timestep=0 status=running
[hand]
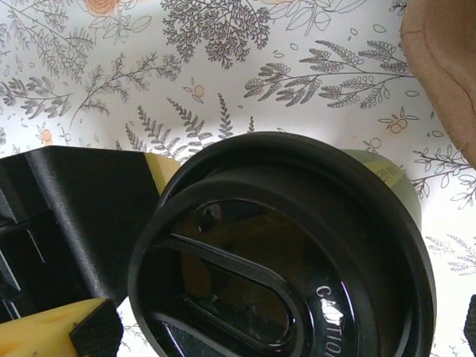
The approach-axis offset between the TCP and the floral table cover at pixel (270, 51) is 149 mm.
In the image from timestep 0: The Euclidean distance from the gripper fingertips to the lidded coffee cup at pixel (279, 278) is 16 mm.
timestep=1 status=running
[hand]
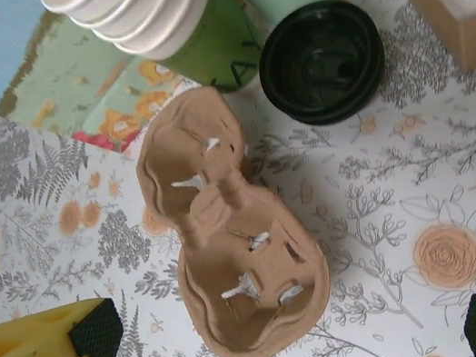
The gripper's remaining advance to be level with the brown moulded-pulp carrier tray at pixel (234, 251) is 164 mm.
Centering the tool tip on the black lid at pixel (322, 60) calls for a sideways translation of 25 mm to the right.
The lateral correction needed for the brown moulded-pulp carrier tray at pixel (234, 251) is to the left.
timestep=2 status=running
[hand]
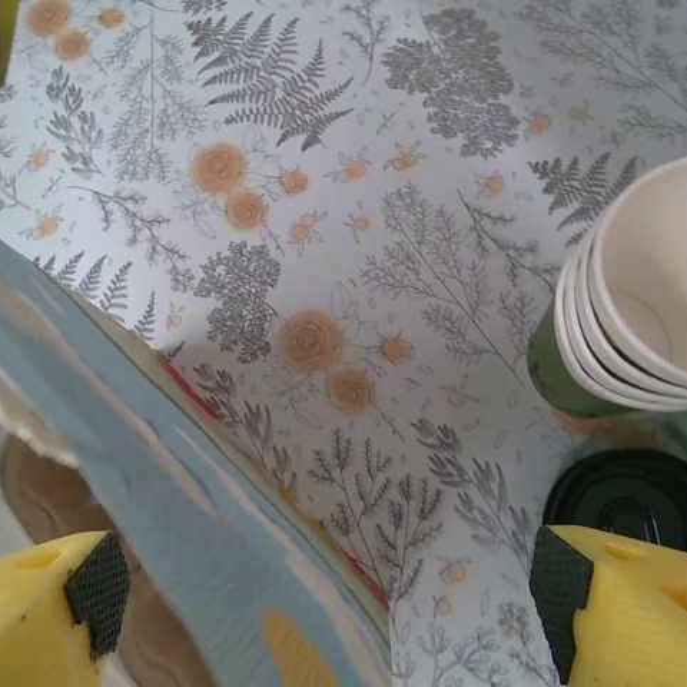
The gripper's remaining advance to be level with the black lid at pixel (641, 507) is 160 mm.
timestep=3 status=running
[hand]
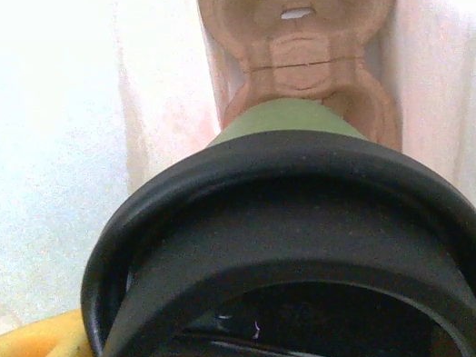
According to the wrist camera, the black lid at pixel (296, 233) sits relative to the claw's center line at 42 mm up.
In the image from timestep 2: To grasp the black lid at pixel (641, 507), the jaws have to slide right.
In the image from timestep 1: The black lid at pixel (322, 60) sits 268 mm from the camera.
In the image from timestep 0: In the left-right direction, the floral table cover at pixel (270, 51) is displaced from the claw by 11 mm to the left.
